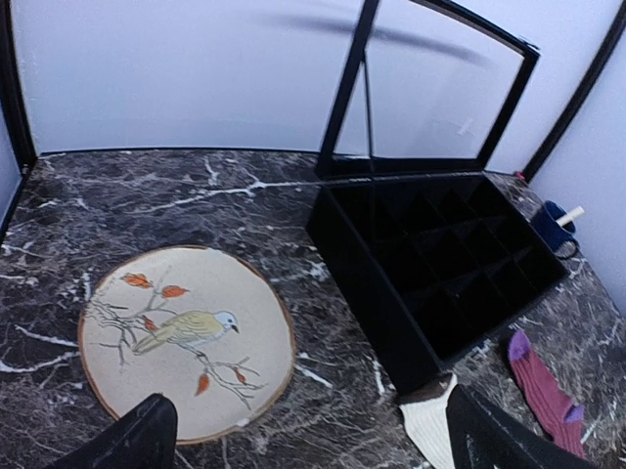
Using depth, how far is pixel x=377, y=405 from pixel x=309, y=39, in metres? 0.473 m.
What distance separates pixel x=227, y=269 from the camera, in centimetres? 34.2 cm.
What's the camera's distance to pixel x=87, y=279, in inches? 12.1 in.
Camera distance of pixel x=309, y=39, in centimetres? 42.8 cm.
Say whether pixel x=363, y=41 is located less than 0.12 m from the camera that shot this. No.
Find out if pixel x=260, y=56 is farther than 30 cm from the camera Yes.
